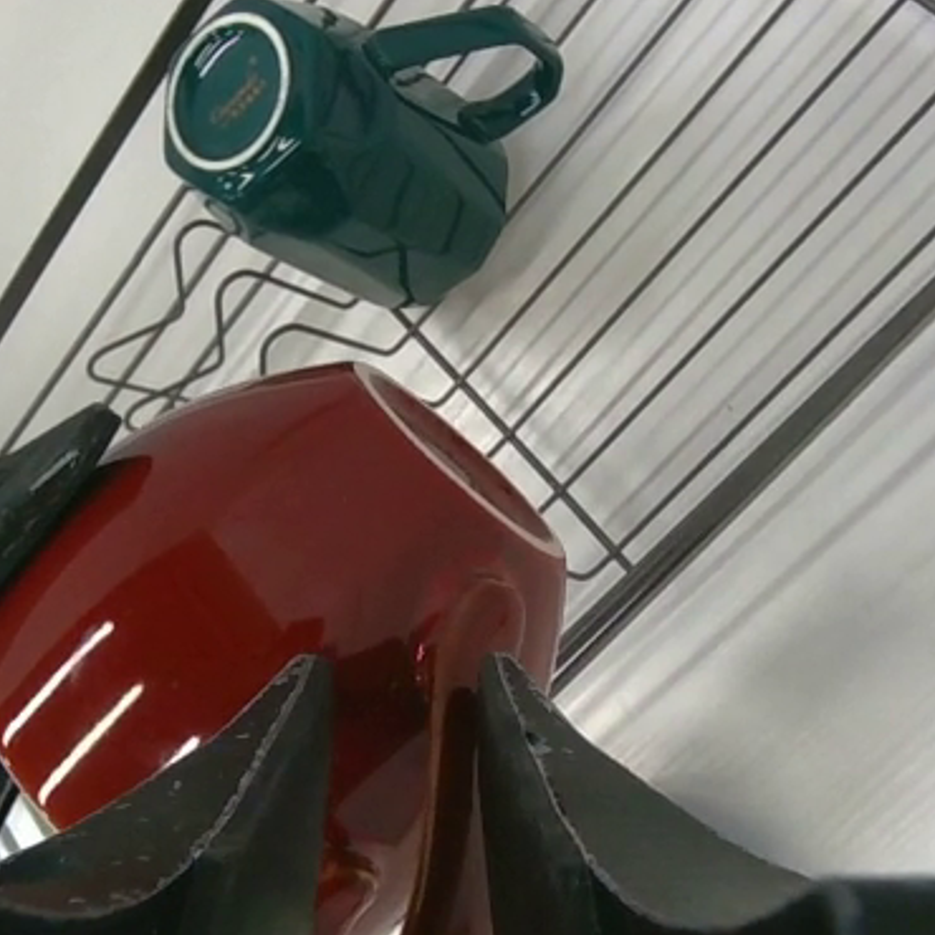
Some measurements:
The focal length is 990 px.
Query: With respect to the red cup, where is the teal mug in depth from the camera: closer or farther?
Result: farther
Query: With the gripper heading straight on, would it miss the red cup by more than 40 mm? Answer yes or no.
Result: no
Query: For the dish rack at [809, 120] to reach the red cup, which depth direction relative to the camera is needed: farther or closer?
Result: closer
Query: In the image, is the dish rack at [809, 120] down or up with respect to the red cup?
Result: up
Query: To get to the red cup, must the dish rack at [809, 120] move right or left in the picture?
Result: left
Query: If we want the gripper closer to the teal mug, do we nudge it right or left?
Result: left
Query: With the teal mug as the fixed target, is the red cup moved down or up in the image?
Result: up
